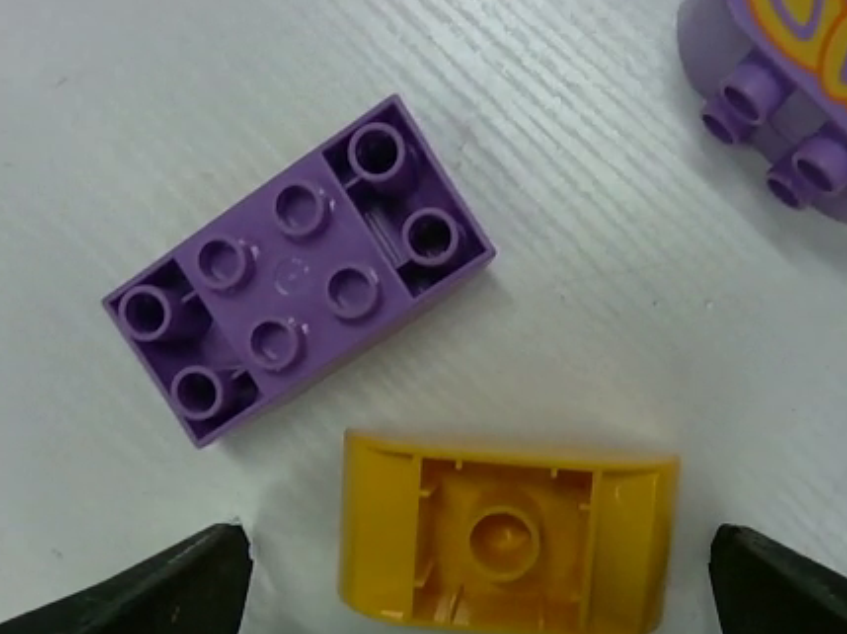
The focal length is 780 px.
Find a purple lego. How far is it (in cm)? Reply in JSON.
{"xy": [360, 234], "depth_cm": 12.9}
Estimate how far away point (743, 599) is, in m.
0.132
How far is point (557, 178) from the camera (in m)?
0.144
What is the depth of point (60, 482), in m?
0.159
